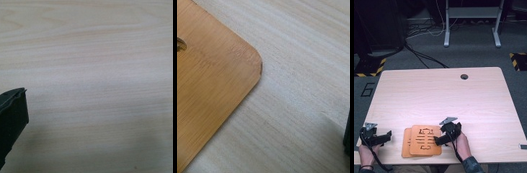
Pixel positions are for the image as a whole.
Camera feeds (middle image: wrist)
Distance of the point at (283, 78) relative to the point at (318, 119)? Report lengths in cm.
roughly 2.6 centimetres

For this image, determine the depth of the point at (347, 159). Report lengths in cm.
Somewhere near 10.2 centimetres.

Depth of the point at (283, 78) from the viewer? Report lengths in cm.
Maybe 11.6 centimetres.

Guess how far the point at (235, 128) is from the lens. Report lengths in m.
0.102 metres.

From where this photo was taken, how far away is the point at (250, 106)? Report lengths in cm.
10.7 centimetres from the camera.

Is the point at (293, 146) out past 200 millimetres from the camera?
no

